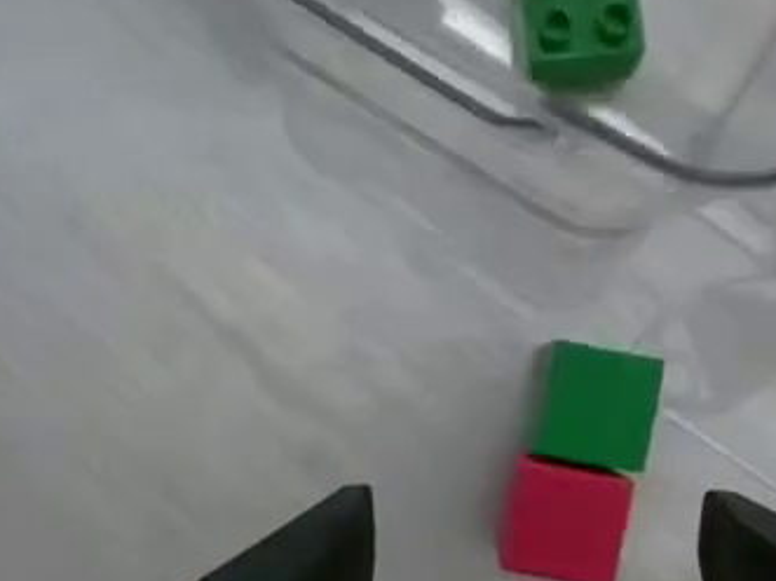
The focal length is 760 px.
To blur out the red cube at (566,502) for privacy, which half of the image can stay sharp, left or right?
Left
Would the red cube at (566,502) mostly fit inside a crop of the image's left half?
No
